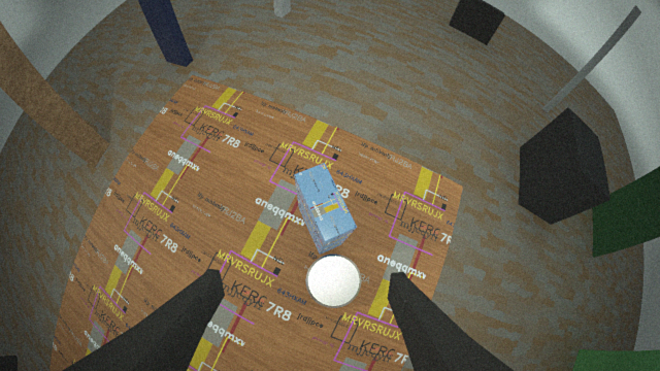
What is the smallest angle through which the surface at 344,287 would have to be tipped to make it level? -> 0 deg.
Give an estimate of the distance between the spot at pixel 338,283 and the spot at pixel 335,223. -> 13 cm.
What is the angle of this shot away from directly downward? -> 22 deg.
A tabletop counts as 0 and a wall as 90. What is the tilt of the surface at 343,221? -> 0 deg.
